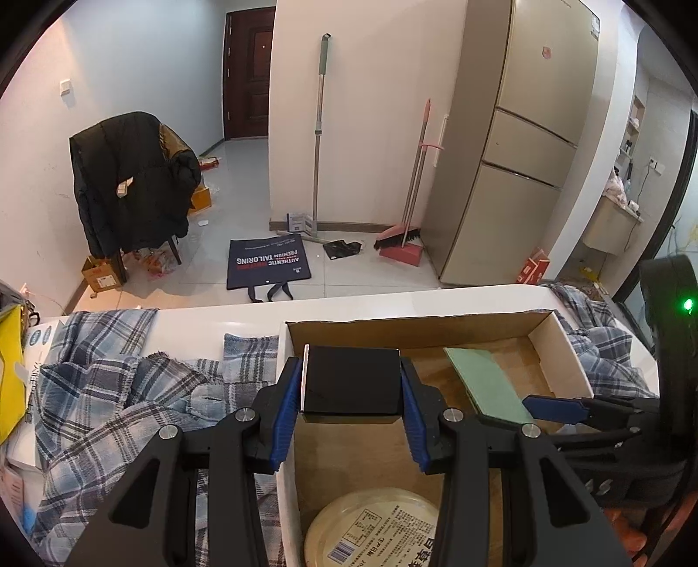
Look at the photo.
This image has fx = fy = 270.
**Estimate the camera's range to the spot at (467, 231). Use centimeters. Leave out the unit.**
114.1

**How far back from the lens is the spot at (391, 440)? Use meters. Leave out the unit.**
0.156

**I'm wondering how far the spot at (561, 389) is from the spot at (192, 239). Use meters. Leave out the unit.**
1.828

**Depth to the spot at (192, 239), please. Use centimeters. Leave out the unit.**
148.4

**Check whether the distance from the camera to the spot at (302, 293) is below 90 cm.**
no

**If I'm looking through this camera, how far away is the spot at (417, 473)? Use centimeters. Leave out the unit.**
14.1

